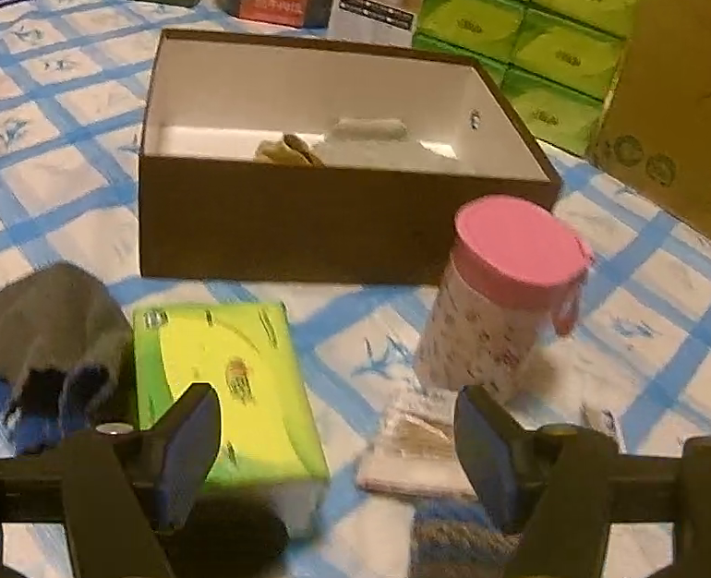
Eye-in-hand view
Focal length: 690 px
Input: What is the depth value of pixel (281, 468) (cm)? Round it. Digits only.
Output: 35
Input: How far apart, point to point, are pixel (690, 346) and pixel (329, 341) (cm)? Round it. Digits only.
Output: 35
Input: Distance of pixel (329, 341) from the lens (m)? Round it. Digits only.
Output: 0.54
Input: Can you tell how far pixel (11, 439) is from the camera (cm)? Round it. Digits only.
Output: 41
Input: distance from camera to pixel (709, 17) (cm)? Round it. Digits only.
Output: 64
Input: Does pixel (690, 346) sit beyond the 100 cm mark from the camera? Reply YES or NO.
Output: NO.
